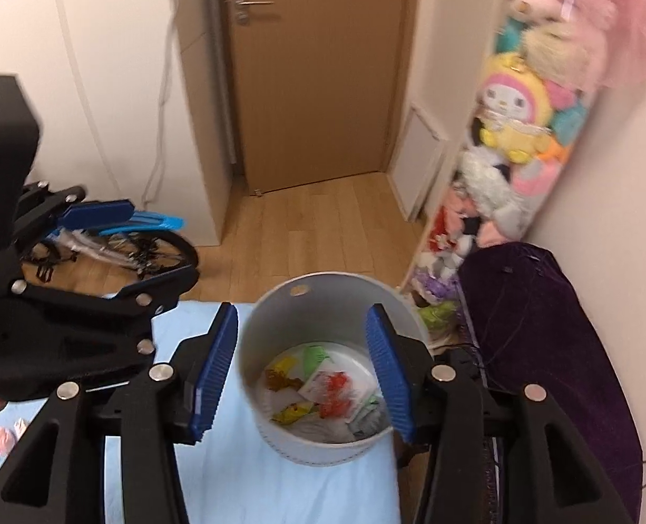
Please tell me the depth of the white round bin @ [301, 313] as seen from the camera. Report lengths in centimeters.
48.6cm
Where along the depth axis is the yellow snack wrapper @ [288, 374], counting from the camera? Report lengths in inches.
23.2in
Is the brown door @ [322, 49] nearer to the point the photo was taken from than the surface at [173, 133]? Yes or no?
No
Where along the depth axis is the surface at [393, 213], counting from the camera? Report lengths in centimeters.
163.9cm
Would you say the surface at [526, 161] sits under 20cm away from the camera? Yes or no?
No
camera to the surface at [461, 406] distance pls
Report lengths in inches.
2.9in
